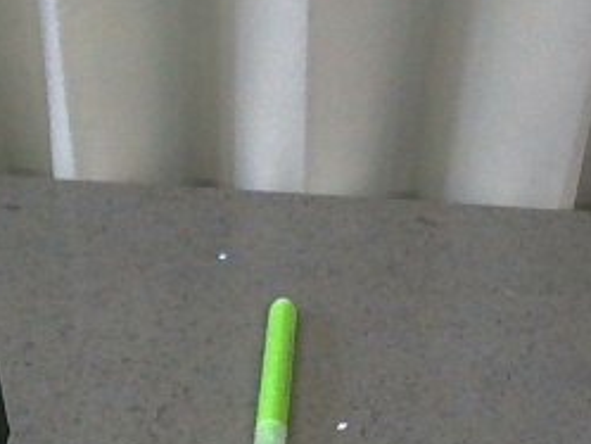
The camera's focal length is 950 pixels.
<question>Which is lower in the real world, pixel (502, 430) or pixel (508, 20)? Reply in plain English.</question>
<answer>It's pixel (502, 430).</answer>
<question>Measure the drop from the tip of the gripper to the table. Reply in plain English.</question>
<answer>The drop is 274 millimetres.</answer>
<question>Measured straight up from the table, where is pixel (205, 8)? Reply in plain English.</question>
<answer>Its height is 125 millimetres.</answer>
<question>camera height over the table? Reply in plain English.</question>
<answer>The camera is at 345 millimetres.</answer>
